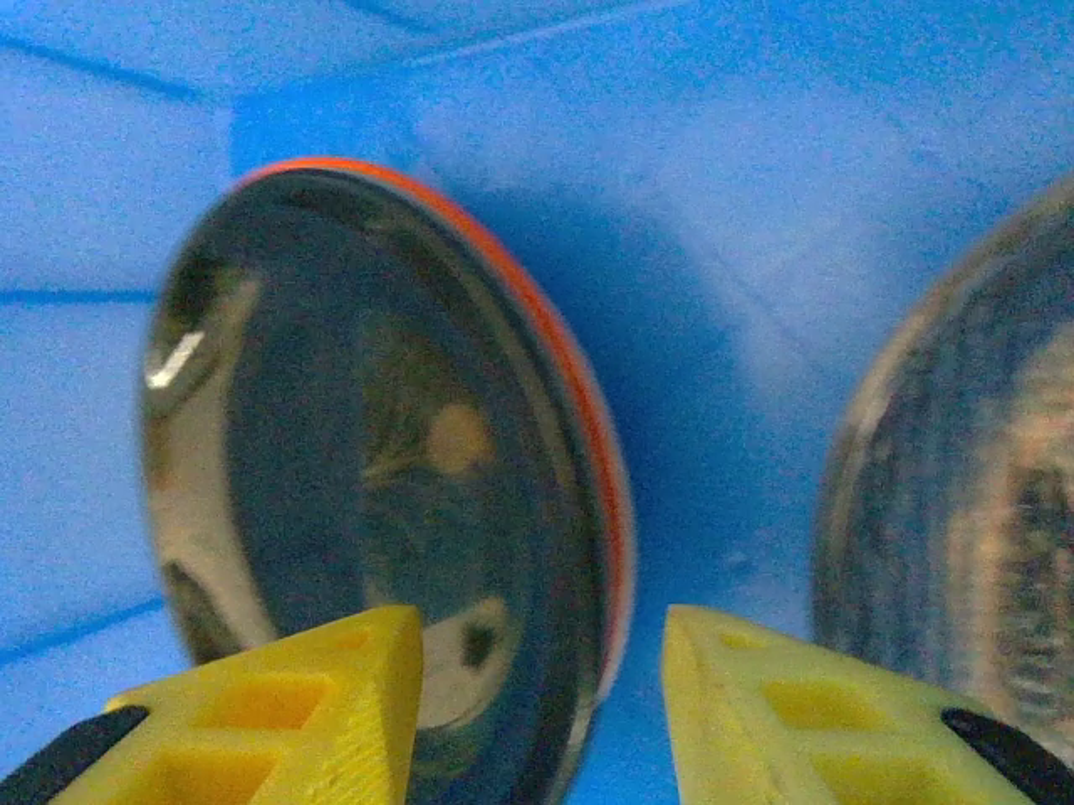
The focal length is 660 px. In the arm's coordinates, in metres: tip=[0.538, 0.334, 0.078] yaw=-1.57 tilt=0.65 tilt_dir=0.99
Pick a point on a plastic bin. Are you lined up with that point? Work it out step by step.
Plastic bin: at (672, 101)
Where the gripper would land if lowered straight down: (580, 610)
Offset right in the image: about -0.001 m
Offset up in the image: about 0.085 m
Image right, in the arm's axes = (cos(yaw), sin(yaw)) = (cos(-1.57), sin(-1.57)) = (0.001, -1.000)
Image up, in the arm's axes = (-sin(yaw), cos(yaw)) = (1.000, 0.001)
Move = offset right * image right + offset up * image up = -0.001 * (0.001, -1.000) + 0.085 * (1.000, 0.001) = (0.085, 0.001) m
New position = tip + move = (0.538, 0.334) + (0.085, 0.001) = (0.623, 0.335) m
Distance to move = sqrt(0.085^2 + 0.001^2) = 0.085 m
Lined up (within 0.02 m)? 0.085 >= 0.02, so no
